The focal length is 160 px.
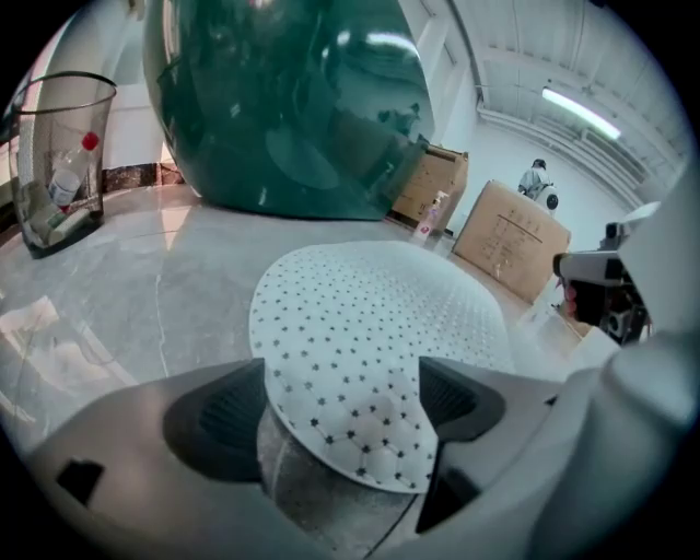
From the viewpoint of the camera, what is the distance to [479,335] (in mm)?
203

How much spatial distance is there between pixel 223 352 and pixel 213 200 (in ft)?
1.229

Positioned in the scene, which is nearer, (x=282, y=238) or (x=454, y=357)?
(x=454, y=357)

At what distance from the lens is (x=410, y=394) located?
10.6 cm

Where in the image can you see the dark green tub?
(294, 98)

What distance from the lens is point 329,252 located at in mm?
271

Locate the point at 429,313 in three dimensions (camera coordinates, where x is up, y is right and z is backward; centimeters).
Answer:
(-4.7, 11.1, -21.0)

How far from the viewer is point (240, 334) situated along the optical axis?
0.108 meters

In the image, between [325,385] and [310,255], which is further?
[310,255]

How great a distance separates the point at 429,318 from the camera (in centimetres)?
20.0

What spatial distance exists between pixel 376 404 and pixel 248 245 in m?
0.244

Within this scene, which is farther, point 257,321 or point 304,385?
point 257,321

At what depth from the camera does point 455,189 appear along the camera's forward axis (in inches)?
30.85

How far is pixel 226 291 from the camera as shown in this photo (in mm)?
136

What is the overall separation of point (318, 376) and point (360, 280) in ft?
0.476

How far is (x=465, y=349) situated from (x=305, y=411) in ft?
0.625

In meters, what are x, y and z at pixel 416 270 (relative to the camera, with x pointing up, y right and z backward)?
(0.019, 0.145, -0.336)

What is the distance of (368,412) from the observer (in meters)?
0.087
